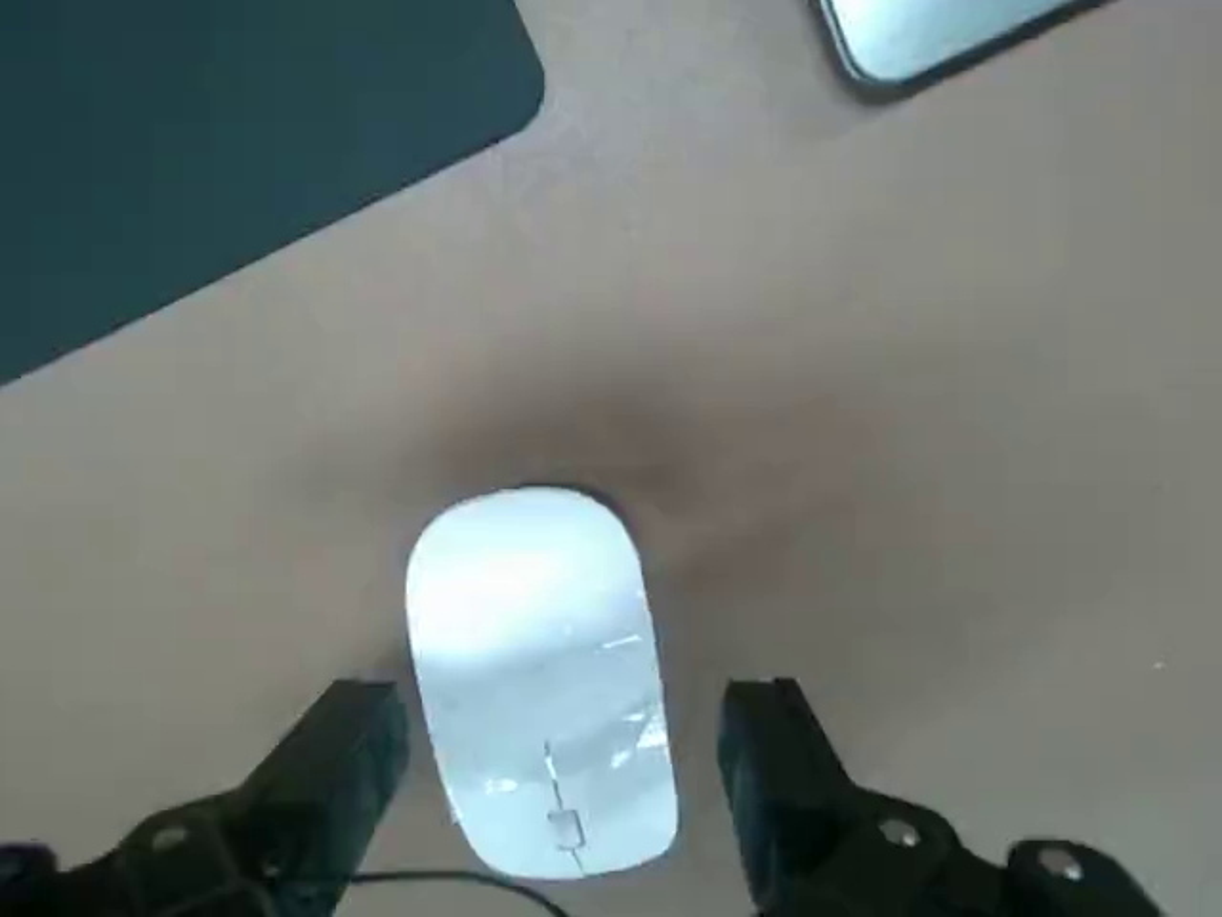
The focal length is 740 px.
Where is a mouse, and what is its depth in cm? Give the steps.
Position in the image: (531, 644)
Endpoints: (422, 706), (657, 662)
Size in pixels = sqrt((657 - 422)^2 + (706 - 662)^2) = 239 px
Real size: about 5.8 cm
Depth = focal length * real size / size in pixels = 740 * 5.8 / 239 = 18.0 cm
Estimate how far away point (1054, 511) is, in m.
0.183
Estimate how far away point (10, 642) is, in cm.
19.9
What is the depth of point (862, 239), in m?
0.168
